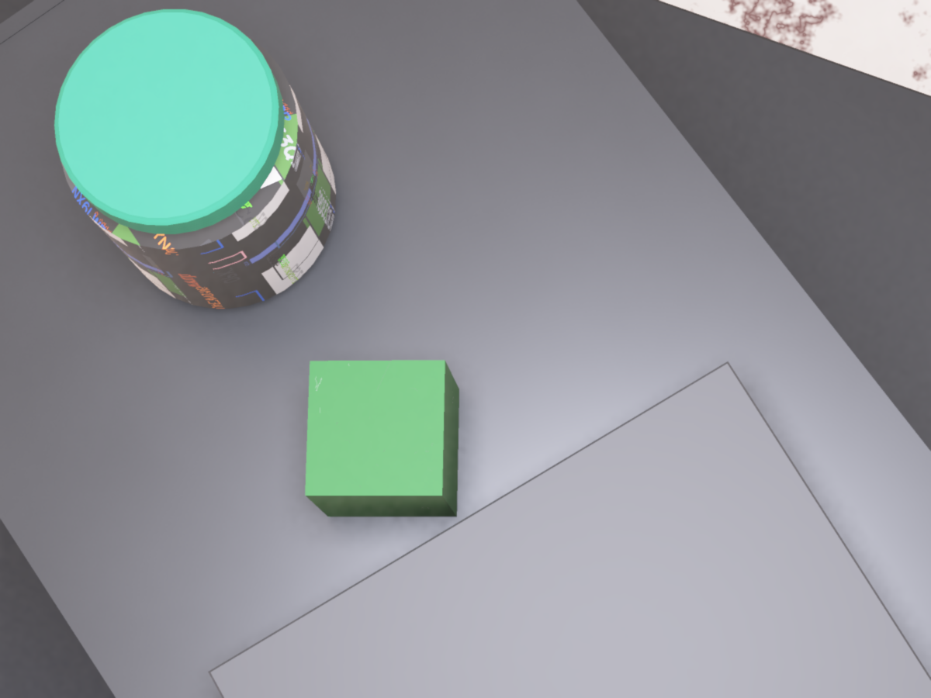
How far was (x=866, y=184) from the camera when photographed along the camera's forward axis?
114.2 cm

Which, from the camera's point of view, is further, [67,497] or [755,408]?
[67,497]

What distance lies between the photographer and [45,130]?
86.9 centimetres

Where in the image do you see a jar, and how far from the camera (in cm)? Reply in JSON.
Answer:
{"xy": [195, 158], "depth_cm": 74.1}

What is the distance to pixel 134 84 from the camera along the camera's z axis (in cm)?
75.0

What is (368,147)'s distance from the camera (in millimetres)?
853

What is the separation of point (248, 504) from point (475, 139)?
0.170 metres

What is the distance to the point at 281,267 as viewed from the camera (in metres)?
0.814

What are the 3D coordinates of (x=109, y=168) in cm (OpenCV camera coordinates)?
(-12.4, -6.3, 74.3)

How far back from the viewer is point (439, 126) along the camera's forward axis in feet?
2.794

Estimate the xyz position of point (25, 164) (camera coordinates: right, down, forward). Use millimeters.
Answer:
(-179, -75, 866)

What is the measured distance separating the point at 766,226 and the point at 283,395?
0.396 meters

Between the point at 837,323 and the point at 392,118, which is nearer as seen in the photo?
the point at 392,118

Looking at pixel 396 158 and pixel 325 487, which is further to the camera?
pixel 396 158

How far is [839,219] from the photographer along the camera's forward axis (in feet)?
3.738

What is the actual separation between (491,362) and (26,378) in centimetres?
18.5

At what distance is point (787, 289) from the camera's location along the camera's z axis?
82.2 cm

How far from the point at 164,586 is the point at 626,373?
0.643 ft
